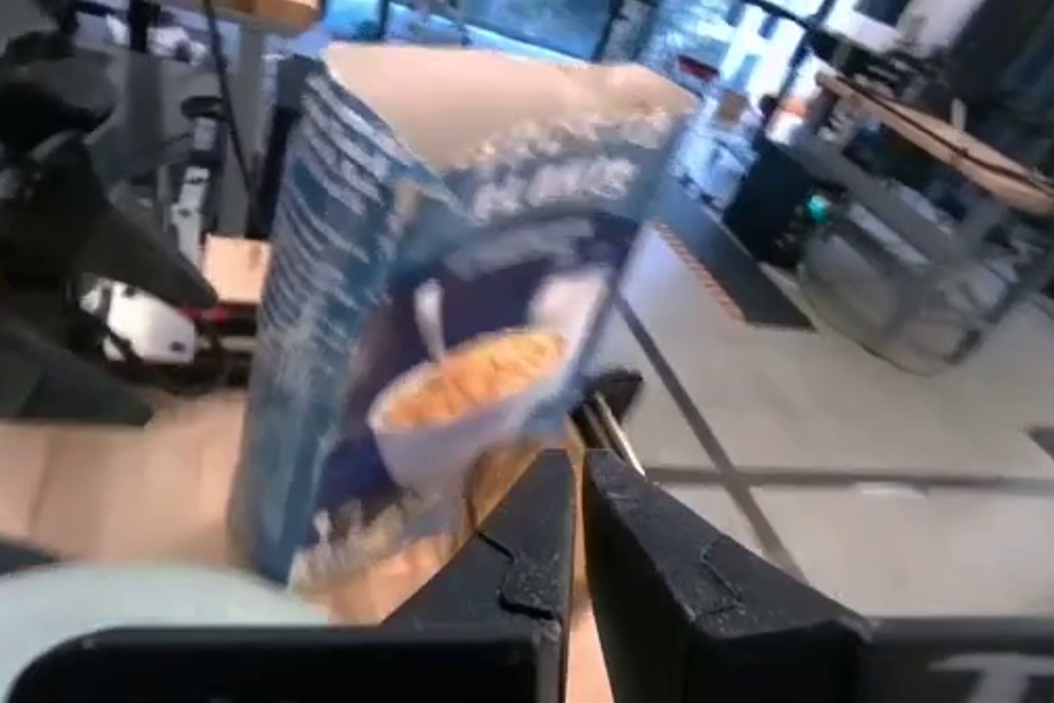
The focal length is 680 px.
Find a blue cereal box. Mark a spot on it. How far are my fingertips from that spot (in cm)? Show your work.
Where the fingertips would meet: pixel (590, 486), depth ≈ 10.9 cm
Blue cereal box: pixel (478, 157), depth ≈ 23.9 cm
Ahead = object depth - fingertip depth = 23.9 - 10.9 = 13.0 cm
Right of the fingertips ≈ -2.7 cm
Down from the fingertips ≈ -9.3 cm
Total distance = √(ahead² + right² + down²) = √(13.0² + (-2.7)² + (-9.3)²) = 16.2 cm
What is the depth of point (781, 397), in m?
2.38
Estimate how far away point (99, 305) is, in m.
0.41
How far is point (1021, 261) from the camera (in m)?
2.98
